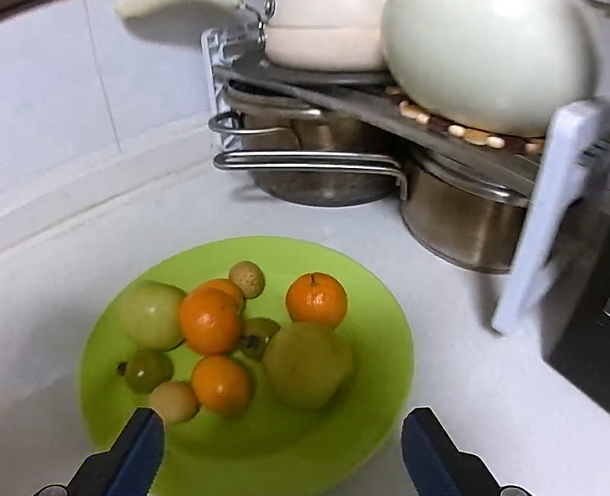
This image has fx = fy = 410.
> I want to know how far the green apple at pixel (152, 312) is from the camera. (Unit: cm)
24.4
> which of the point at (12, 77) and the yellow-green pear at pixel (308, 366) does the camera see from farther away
point at (12, 77)
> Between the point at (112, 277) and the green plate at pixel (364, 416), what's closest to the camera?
green plate at pixel (364, 416)
